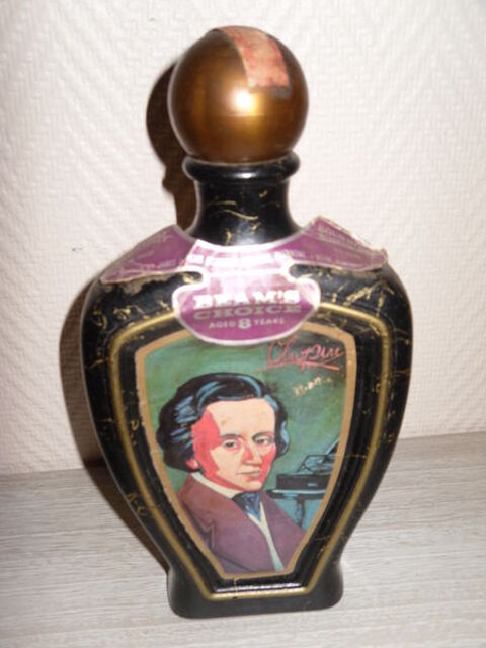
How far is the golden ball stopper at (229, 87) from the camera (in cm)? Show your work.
Edges: (167, 96), (308, 97)
True size ≈ 5.3 cm
Size in pixels = √((308 - 167)² + (97 - 96)²) = 141 px
Focal length ≈ 650 px
Depth = focal length × true size / size in pixels = 650 × 5.3 / 141 = 24.4 cm
